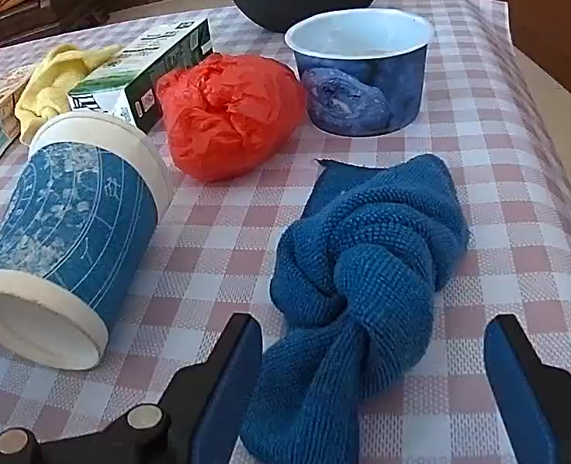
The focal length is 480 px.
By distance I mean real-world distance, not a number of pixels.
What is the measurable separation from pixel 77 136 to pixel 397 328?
0.139 meters

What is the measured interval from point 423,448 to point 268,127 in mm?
154

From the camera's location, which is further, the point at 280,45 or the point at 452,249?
the point at 280,45

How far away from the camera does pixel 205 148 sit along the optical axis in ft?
0.726

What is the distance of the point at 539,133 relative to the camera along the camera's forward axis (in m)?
0.261

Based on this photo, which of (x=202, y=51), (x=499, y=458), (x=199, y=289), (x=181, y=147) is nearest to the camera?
(x=499, y=458)

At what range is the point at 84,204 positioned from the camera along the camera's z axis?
0.159 meters

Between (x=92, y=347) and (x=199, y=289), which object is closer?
(x=92, y=347)

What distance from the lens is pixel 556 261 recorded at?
0.542 feet

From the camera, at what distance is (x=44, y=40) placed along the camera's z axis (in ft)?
1.866

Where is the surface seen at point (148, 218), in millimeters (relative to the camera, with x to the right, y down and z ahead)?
(-55, -5, 187)

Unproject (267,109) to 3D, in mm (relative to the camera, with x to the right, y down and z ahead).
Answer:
(-9, -57, 217)

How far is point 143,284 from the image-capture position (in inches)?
7.83

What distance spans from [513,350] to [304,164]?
0.555ft

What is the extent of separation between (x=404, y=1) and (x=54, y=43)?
0.445 meters

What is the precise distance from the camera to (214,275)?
0.196 meters

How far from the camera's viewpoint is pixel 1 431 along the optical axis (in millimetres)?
150

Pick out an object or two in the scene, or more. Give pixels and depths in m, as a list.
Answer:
- knotted blue towel [365, 286]: 0.129 m
- blue cup [70, 238]: 0.151 m
- blue bowl [361, 69]: 0.223 m
- red plastic bag [229, 115]: 0.224 m
